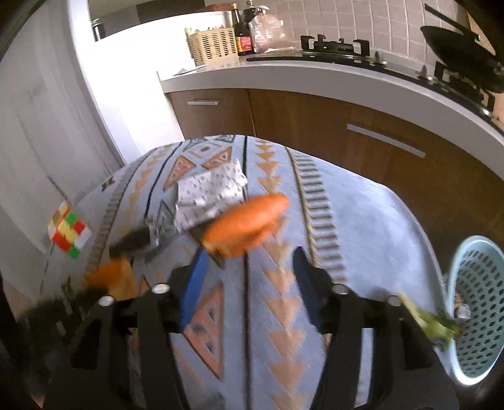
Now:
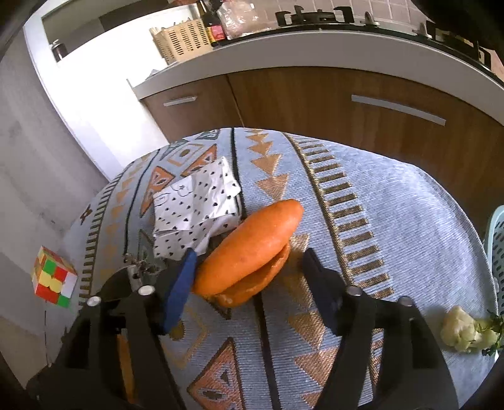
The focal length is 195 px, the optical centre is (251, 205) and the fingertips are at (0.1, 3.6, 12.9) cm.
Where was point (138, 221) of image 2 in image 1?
[161, 194]
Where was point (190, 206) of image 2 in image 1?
[208, 190]
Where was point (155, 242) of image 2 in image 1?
[176, 212]
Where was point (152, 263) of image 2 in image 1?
[170, 225]
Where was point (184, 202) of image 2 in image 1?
[202, 188]
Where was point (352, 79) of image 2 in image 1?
[349, 110]
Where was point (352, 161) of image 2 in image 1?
[331, 175]
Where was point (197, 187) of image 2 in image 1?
[215, 177]
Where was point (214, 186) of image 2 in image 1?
[227, 176]
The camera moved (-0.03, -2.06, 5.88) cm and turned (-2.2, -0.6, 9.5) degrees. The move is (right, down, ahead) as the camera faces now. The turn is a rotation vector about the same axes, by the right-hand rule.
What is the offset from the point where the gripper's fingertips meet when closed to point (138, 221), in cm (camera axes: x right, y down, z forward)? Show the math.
Match in image 1: (161, 194)
Lens distortion: too large to triangulate
Estimated depth ≈ 17.8 cm
Right of the camera ≈ -11.7 cm
Down from the camera ≈ 1.7 cm
Offset = (right, down, depth) - fingertips = (-11.7, 1.7, 17.8) - (0.1, 3.6, 12.9) = (-11.8, -1.9, 4.9) cm
Between the fingers? no
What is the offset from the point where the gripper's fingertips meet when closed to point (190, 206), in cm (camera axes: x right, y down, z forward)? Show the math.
Match in image 1: (208, 190)
Lens distortion: small
With the camera's turn undone = (208, 190) rotated by (2.2, 0.6, -9.5) degrees = (207, 190)
Shift in x = 207 - 190 = 17 px
Pixels from centre = 207 - 251 = -44 px
Depth = (focal length * move right - pixels from centre * move ahead) / shift = (195 * (-0.03) - (-44) * 5.88) / 17 = (-5.85 - (-258.72)) / 17 = 252.87 / 17 = 14.9 cm
Right of the camera = (x - centre x) * depth / focal length = (190 - 251) * 14.9 / 195 = -4.7 cm
Down from the camera = (y - centre y) * depth / focal length = (206 - 205) * 14.9 / 195 = 0.1 cm
Offset = (right, down, depth) - fingertips = (-4.7, 0.1, 14.9) - (0.1, 3.6, 12.9) = (-4.8, -3.5, 2.0) cm
Between the fingers? no
